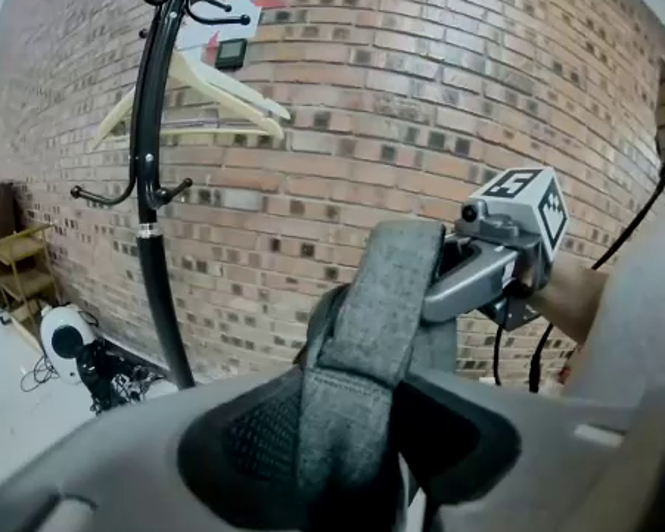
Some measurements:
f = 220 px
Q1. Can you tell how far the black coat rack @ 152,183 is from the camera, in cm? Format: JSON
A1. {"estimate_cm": 30.3}

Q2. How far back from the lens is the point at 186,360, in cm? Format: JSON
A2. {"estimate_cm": 45.7}

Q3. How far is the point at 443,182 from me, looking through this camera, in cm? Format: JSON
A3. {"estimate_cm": 53.6}

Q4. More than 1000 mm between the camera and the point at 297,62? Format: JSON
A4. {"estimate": false}

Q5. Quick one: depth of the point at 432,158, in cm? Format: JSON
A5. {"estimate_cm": 51.8}

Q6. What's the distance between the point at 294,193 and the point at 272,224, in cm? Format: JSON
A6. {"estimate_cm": 11.4}

